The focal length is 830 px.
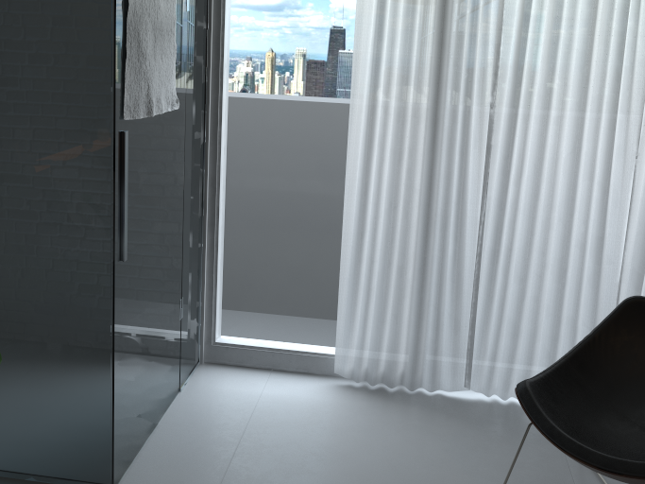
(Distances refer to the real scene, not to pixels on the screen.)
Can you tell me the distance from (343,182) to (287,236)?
37 cm

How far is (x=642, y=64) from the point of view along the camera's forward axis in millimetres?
3480

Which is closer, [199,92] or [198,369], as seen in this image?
[199,92]

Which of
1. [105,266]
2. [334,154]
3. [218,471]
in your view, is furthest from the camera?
[334,154]

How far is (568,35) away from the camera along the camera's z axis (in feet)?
11.4

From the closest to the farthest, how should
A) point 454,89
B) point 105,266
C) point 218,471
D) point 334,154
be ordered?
point 105,266
point 218,471
point 454,89
point 334,154

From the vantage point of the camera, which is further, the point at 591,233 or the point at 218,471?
the point at 591,233

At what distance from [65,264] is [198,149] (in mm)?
1118

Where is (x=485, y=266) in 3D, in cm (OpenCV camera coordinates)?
(73, 11, 378)

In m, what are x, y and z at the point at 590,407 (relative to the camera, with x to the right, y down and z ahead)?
(0.97, 0.60, 3.10)

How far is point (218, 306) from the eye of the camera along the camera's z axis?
161 inches

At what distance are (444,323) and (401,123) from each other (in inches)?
37.4

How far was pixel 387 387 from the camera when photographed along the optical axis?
3.98 metres

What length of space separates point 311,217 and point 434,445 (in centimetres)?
117

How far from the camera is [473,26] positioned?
11.4 ft

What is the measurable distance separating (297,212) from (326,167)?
0.26 m

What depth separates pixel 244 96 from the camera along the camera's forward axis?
3.83 m

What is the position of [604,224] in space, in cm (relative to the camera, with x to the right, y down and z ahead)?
(120, -8, 362)

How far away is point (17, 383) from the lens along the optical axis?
2.91 metres

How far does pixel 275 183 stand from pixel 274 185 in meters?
0.01

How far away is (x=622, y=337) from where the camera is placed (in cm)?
324

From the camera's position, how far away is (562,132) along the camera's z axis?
3591 mm

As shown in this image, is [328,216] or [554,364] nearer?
[554,364]
